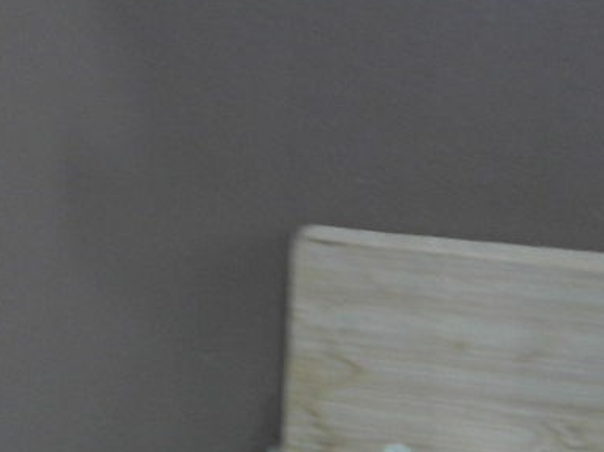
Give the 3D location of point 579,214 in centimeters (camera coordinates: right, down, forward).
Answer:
(7.7, -0.3, 19.9)

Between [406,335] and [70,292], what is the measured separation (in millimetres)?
102

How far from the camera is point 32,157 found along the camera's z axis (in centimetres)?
22.0

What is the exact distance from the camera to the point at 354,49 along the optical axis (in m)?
0.202

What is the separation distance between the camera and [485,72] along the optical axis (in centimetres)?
19.8

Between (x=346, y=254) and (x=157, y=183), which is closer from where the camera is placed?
(x=346, y=254)

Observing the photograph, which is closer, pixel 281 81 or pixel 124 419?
pixel 281 81

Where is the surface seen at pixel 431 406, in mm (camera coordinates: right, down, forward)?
(34, 47, 193)

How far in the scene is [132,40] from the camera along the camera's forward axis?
0.210m

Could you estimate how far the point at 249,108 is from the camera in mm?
208

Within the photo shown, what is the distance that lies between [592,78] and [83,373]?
0.171 meters

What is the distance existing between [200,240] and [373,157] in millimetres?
56

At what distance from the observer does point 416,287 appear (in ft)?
0.621

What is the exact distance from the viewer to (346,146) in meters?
0.206

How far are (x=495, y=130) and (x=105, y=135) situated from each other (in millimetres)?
112

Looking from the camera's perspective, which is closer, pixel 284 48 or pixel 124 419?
pixel 284 48

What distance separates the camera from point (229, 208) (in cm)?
21.3

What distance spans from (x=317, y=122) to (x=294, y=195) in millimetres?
22

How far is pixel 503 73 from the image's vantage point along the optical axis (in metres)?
0.197

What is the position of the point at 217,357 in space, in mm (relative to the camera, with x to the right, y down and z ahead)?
(-25, 39, 220)

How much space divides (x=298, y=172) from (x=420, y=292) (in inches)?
1.94
